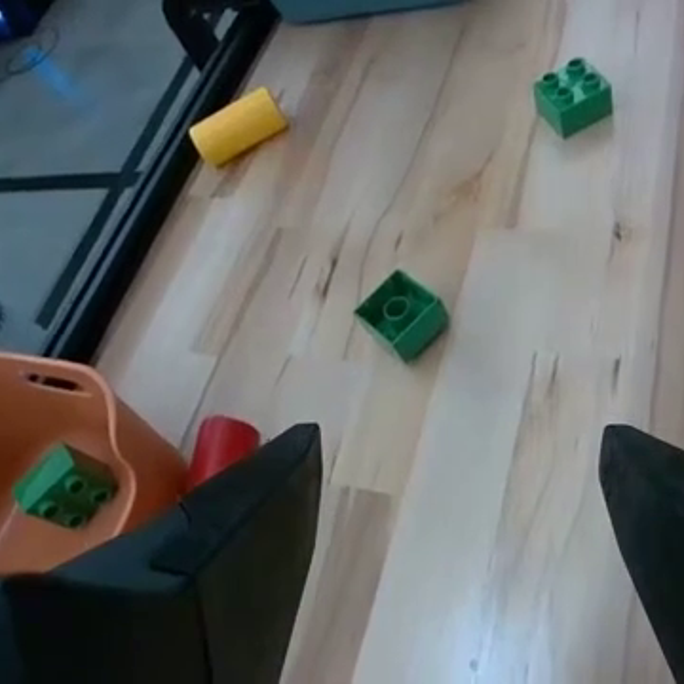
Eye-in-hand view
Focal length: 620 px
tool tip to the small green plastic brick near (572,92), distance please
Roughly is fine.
29 centimetres.
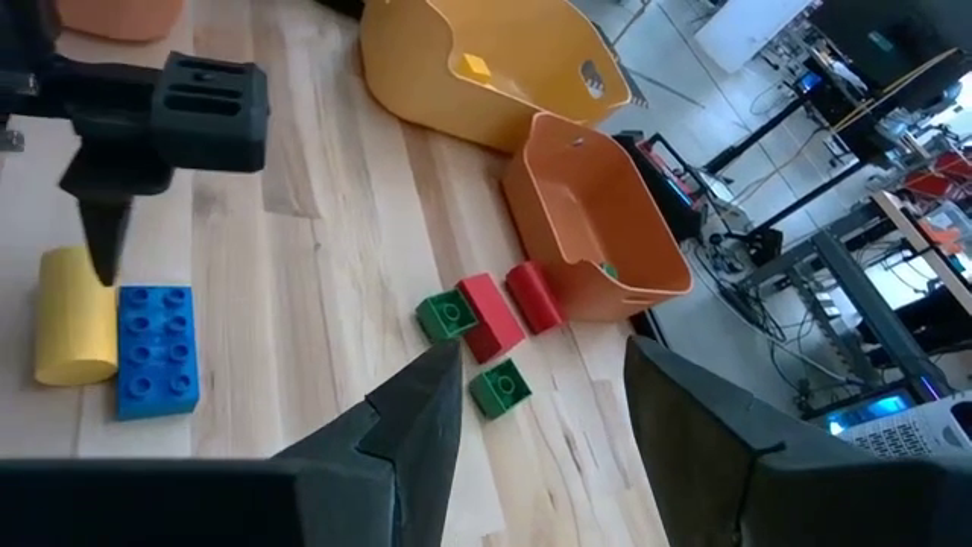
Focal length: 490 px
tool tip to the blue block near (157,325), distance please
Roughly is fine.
23 centimetres.
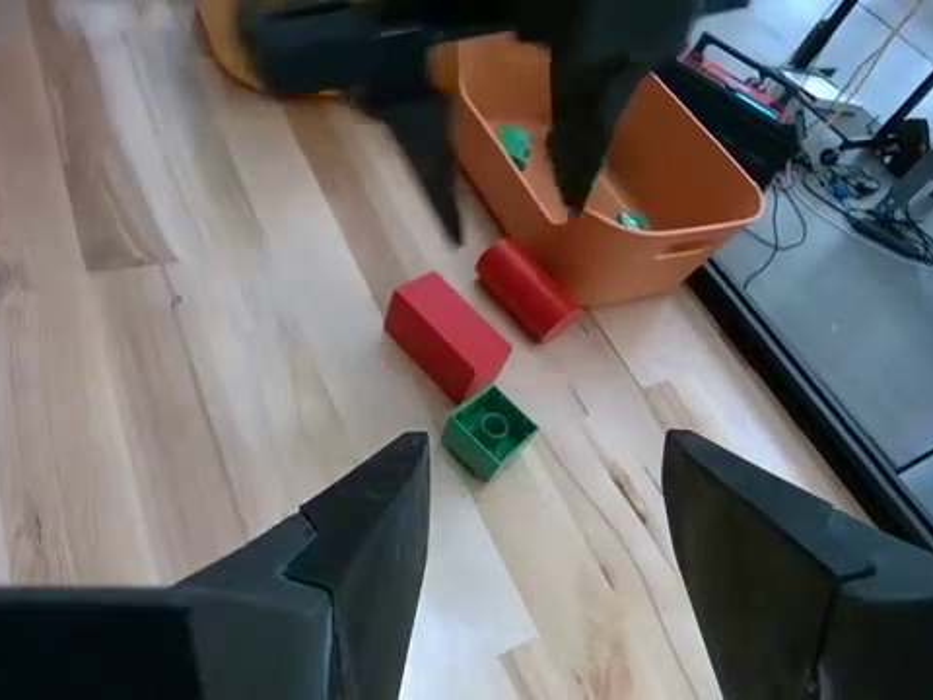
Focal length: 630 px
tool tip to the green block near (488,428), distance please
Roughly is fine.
20 centimetres.
